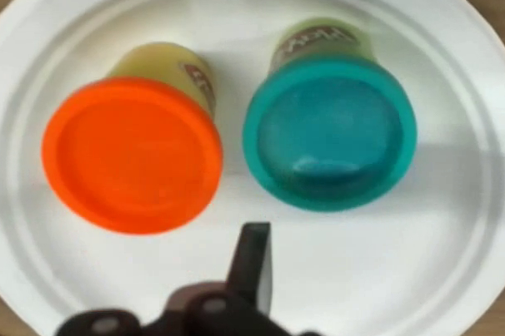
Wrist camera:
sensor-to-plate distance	10.8 in.
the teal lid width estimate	2.0 in.
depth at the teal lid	7.0 in.
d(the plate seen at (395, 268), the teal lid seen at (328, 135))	4.6 in.
